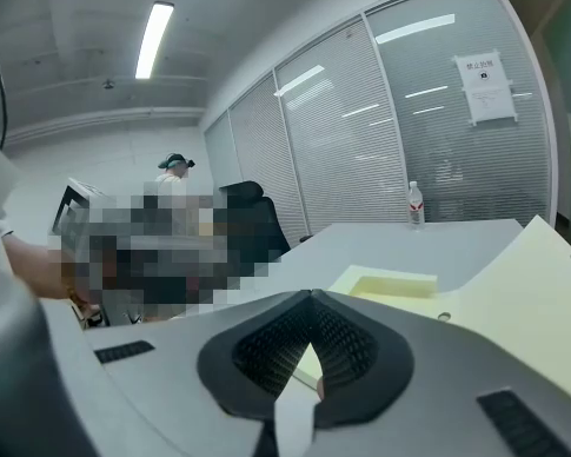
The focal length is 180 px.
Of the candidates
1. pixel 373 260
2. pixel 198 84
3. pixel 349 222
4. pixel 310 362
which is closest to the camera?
pixel 310 362

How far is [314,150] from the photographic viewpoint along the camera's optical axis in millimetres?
1553

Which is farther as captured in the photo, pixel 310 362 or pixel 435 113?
pixel 435 113

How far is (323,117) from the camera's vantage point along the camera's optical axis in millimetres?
1365

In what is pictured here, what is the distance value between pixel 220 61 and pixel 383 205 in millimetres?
3115

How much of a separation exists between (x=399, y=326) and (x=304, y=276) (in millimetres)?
576

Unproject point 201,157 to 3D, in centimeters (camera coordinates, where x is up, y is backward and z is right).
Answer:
(130.5, -312.8, -162.2)

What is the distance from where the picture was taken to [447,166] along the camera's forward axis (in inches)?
33.29

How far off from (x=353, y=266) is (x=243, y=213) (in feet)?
2.97

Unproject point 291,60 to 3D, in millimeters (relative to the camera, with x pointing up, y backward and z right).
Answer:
(1672, -1339, -4)

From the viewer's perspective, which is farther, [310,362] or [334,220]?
[334,220]

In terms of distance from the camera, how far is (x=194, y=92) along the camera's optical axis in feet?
8.88

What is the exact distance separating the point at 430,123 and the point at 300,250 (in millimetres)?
1190

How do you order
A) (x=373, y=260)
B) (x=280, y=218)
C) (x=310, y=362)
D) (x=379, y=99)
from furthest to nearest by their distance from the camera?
(x=280, y=218), (x=379, y=99), (x=373, y=260), (x=310, y=362)

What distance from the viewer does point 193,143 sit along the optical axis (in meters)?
3.02

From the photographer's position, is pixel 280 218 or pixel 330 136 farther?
pixel 280 218

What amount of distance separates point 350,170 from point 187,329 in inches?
60.32

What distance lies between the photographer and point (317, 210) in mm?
1785

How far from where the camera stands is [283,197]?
205.5 centimetres

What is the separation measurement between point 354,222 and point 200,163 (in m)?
2.99

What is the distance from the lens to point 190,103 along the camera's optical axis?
2.73m

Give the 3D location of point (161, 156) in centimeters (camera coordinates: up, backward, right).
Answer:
(119.7, -273.3, -222.1)

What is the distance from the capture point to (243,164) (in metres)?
2.40
